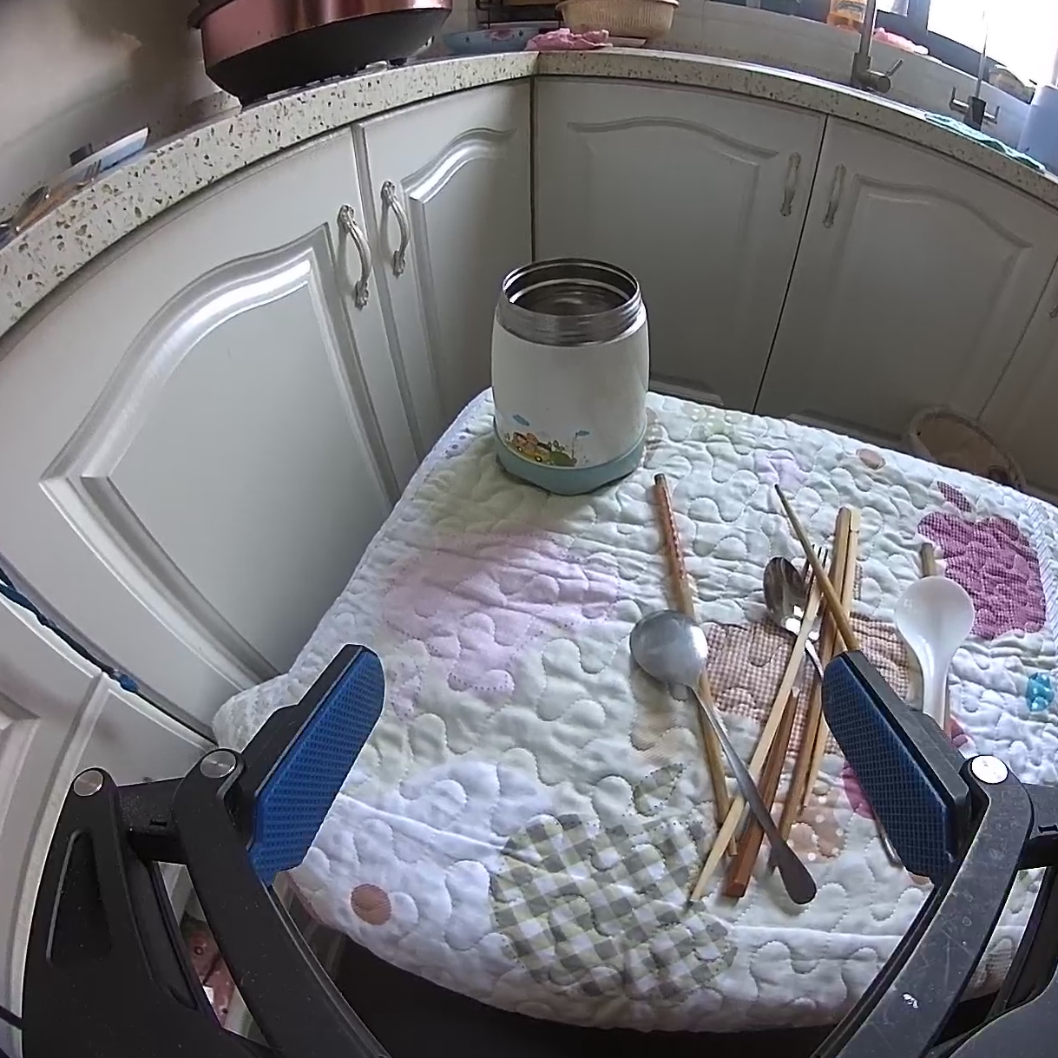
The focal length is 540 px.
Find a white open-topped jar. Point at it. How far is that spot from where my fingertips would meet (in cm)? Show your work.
Where the fingertips would meet: at (599, 651), depth ≈ 13.1 cm
White open-topped jar: at (570, 378), depth ≈ 28.9 cm
Ahead = object depth − fingertip depth = 28.9 − 13.1 = 15.8 cm
Right of the fingertips ≈ -1.6 cm
Down from the fingertips ≈ -10.8 cm
Straight-line distance = √(ahead² + right² + down²) = √(15.8² + (-1.6)² + (-10.8)²) = 19.2 cm
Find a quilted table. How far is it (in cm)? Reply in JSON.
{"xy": [470, 613], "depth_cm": 29.3}
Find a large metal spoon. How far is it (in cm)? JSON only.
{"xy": [672, 647], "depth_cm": 28.0}
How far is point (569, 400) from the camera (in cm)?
29.9
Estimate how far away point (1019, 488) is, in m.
0.77
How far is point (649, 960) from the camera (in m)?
0.17
